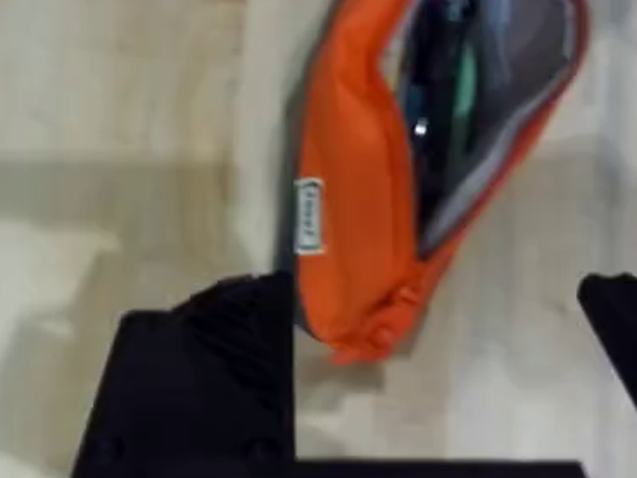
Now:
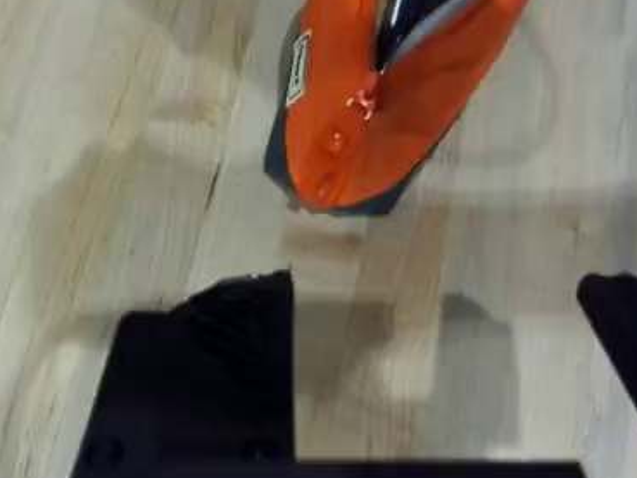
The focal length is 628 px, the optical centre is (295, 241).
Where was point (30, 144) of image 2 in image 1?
[5, 317]
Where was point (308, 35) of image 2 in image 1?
[317, 183]
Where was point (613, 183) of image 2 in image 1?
[592, 259]
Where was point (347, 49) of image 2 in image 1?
[383, 232]
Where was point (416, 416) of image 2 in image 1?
out of view
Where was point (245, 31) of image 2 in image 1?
[225, 146]
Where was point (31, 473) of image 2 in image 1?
out of view
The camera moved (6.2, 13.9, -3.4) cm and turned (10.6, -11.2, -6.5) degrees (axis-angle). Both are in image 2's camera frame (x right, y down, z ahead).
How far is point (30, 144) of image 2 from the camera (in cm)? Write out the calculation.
Match in image 1: (5, 317)
Lens distortion: small
Without the rotation = (5, 317) rotated by (-10.6, 11.2, 6.5) degrees = (123, 403)
Parallax in y = 403 - 144 = 259 px
Pixels from centre = 403 - 241 = 162 px
Depth = (focal length · move down - pixels from centre · move ahead) / parallax = (628 · 13.9 - 162 · (-3.4)) / 259 = (8729.2 - (-550.8)) / 259 = 9280 / 259 = 35.8 cm
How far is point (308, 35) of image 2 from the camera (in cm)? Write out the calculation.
Match in image 1: (317, 183)
Lens distortion: small
Without the rotation = (317, 183) rotated by (-10.6, 11.2, 6.5) degrees = (442, 310)
Parallax in y = 310 - 35 = 275 px
Pixels from centre = 310 - 241 = 69 px
Depth = (focal length · move down - pixels from centre · move ahead) / parallax = (628 · 13.9 - 69 · (-3.4)) / 275 = (8729.2 - (-234.6)) / 275 = 8963.8 / 275 = 32.6 cm
